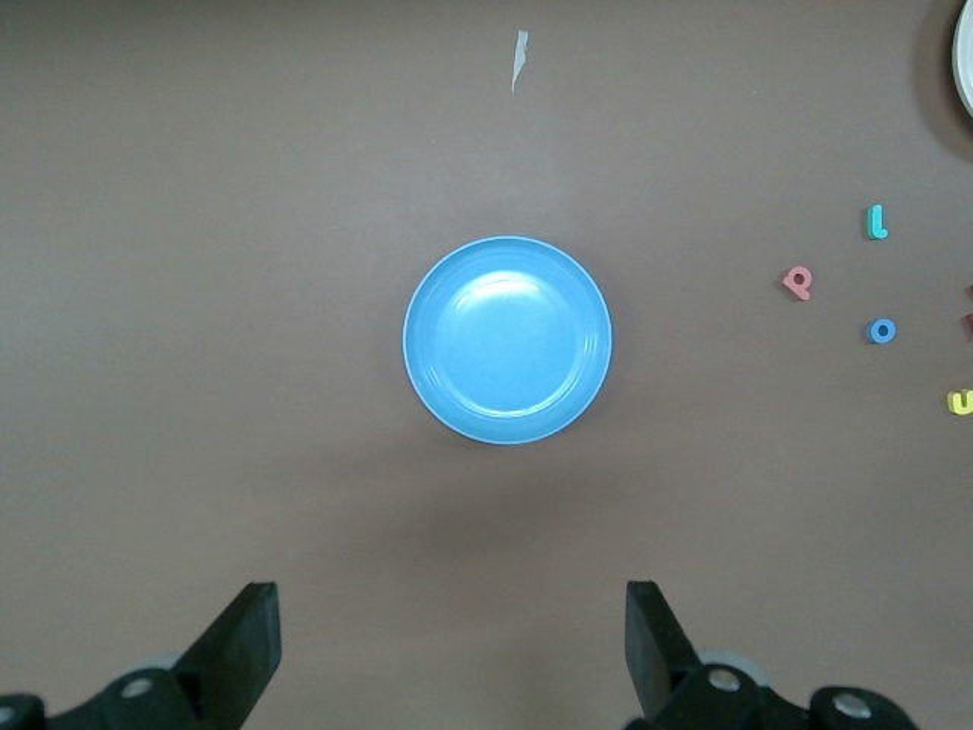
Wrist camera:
1. Sideways move to line up with the blue plate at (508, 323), please. No need to be exact.
right 26 mm
2. Distance the end effector must still advance to come level with the blue plate? No need to be exact.
around 417 mm
3. Report the blue plate's offset above or below the gripper's aim line in the tool frame. No need to be exact.
up 73 mm
